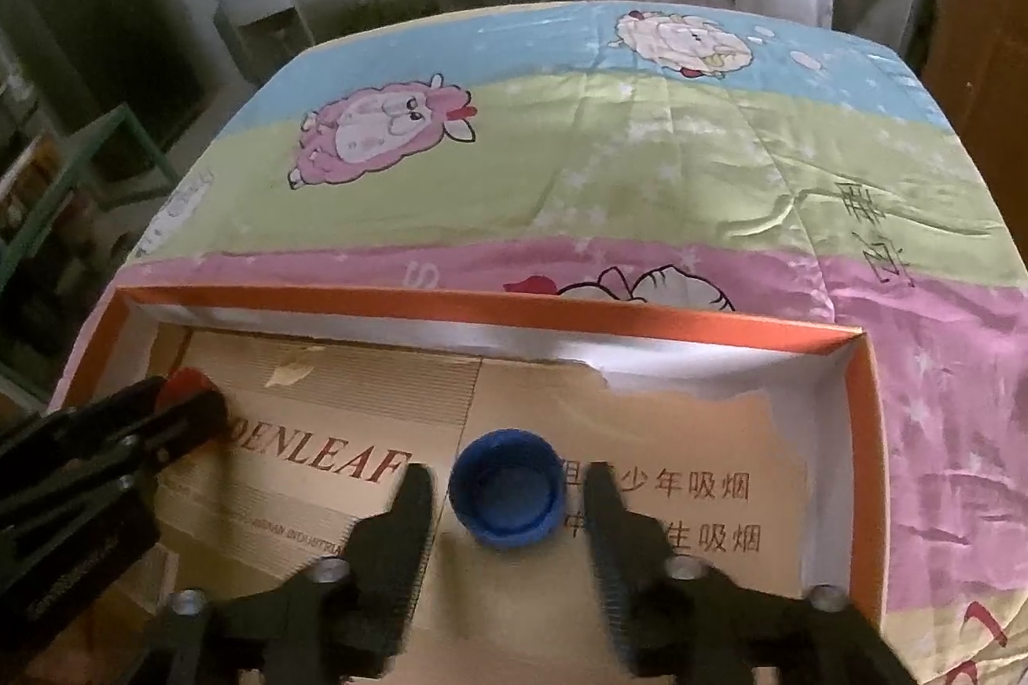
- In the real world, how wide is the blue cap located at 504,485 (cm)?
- 3.0 centimetres
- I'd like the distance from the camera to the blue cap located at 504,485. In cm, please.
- 12.8 centimetres
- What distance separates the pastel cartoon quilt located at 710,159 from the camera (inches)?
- 7.5 inches
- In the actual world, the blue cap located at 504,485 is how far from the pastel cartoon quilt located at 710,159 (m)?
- 0.162 metres
